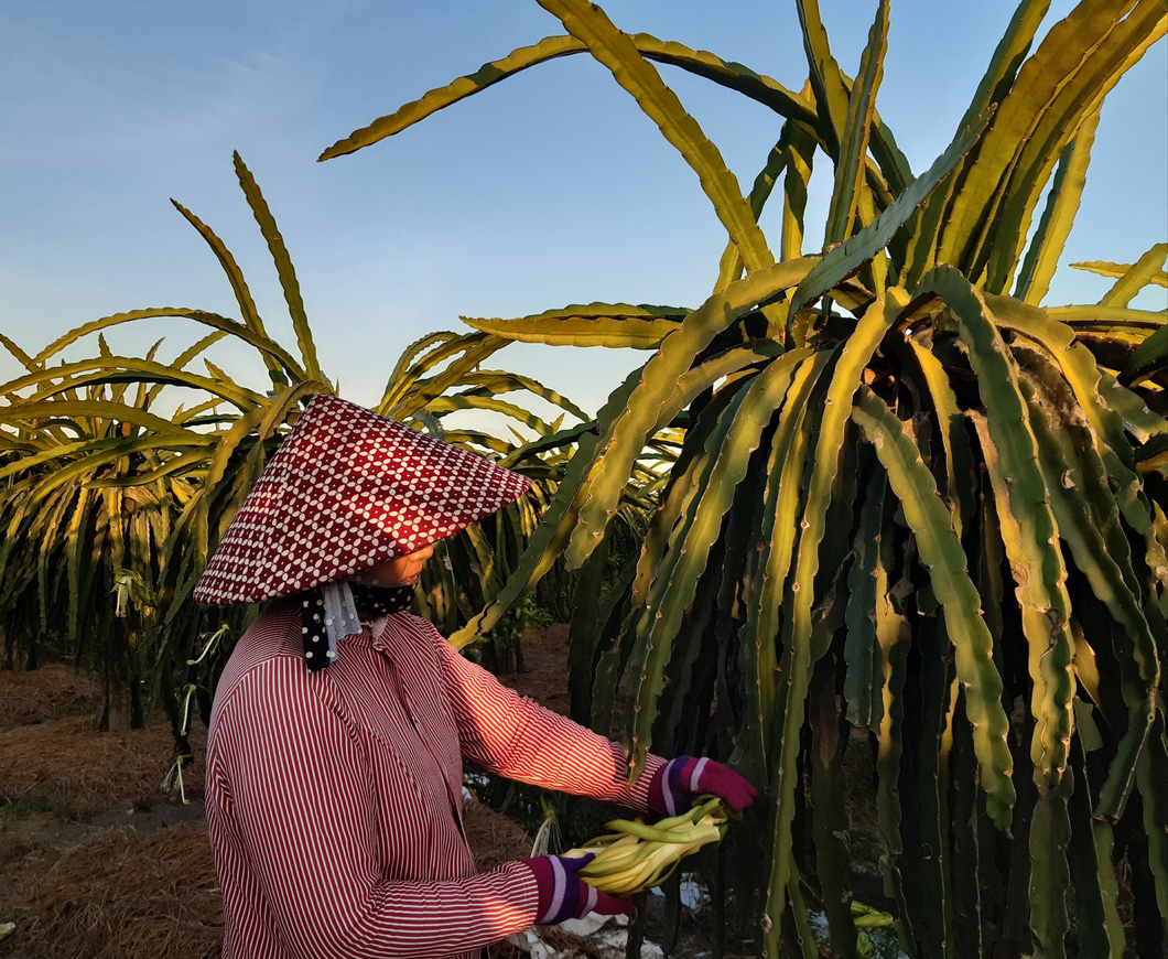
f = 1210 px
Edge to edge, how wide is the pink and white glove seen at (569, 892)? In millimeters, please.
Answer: 100 mm
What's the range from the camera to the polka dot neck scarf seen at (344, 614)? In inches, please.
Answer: 61.6 in
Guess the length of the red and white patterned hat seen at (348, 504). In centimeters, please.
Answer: 41.6 cm
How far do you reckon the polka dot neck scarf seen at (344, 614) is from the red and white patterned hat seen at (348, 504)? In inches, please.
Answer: 5.8 in
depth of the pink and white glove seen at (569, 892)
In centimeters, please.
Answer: 160.5 cm
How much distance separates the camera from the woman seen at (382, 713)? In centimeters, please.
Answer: 163.7 cm
